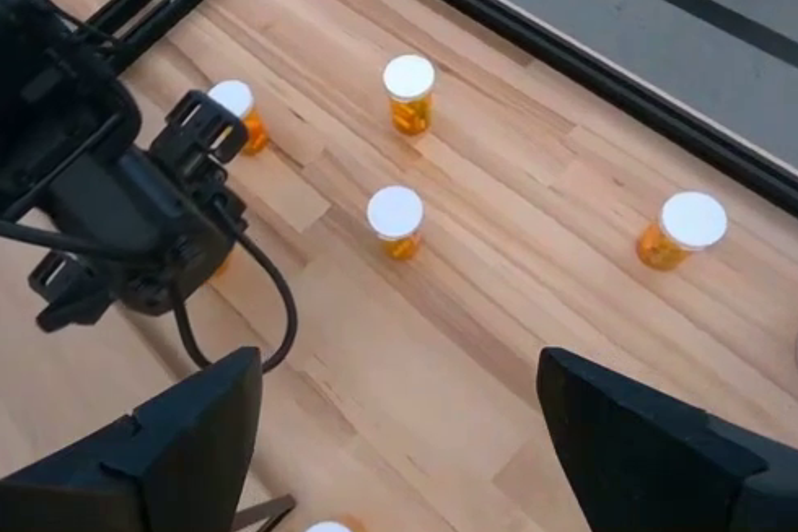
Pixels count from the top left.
Q1. Robot self-check: advance 10 cm in gripper direction; still short of the round white cap located at (694, 222)? True or false?
A1. true

